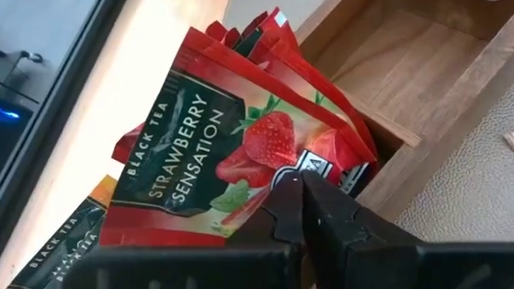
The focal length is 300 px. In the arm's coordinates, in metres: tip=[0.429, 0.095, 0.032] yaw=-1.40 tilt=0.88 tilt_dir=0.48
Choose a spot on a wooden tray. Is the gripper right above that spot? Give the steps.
Wooden tray: at (414, 37)
Where the gripper would land: (298, 178)
Error right in the image ≈ 0.057 m
Error up in the image ≈ 0.078 m
Image right, in the arm's axes = (cos(yaw), sin(yaw)) = (cos(-1.40), sin(-1.40)) = (0.170, -0.985)
Image up, in the arm's axes = (-sin(yaw), cos(yaw)) = (0.985, 0.170)
Move = error right · image right + error up · image up = 0.057 · (0.170, -0.985) + 0.078 · (0.985, 0.170) = (0.087, -0.043) m
Target = tip + move = (0.429, 0.095) + (0.087, -0.043) = (0.516, 0.052) m
Distance to move = √(0.087² + (-0.043)²) = 0.097 m
Lined up (within 0.02 m)? 0.097 ≥ 0.02, so no
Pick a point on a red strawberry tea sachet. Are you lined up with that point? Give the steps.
Red strawberry tea sachet: at (234, 132)
Where the gripper would land: (298, 178)
Error right in the image ≈ -0.015 m
Error up in the image ≈ 0.011 m
Image right, in the arm's axes = (cos(yaw), sin(yaw)) = (cos(-1.40), sin(-1.40)) = (0.170, -0.985)
Image up, in the arm's axes = (-sin(yaw), cos(yaw)) = (0.985, 0.170)
Move = error right · image right + error up · image up = -0.015 · (0.170, -0.985) + 0.011 · (0.985, 0.170) = (0.008, 0.017) m
Target = tip + move = (0.429, 0.095) + (0.008, 0.017) = (0.437, 0.112) m
Distance to move = √(0.008² + 0.017²) = 0.019 m
Lined up (within 0.02 m)? 0.019 < 0.02, so yes
